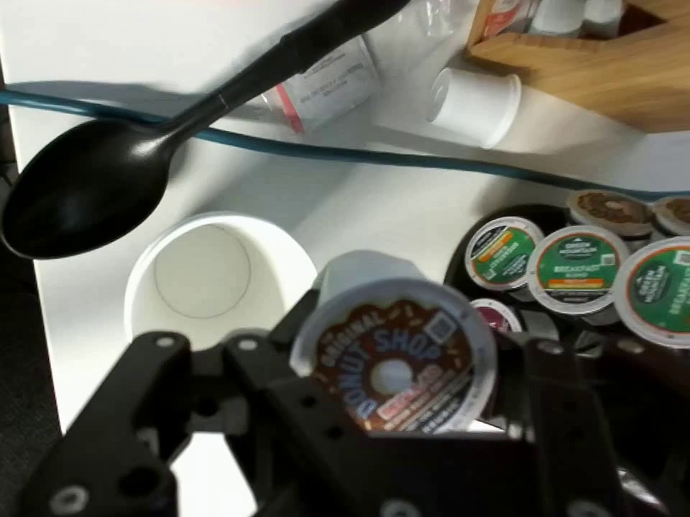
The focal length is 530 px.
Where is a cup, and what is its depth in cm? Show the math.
Pixel: (474, 98)
Endpoints: (469, 137), (479, 73)
Apparent span = sqrt((479 - 469)**2 + (137 - 73)**2) = 65 px
Actual span ~ 4.0 cm
Depth = focal length * actual span / apparent span = 530 * 4.0 / 65 = 32.6 cm
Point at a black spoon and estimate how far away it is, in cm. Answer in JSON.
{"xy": [90, 185], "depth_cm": 29.4}
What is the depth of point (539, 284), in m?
0.294
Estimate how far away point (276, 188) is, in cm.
35.6
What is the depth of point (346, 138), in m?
0.359
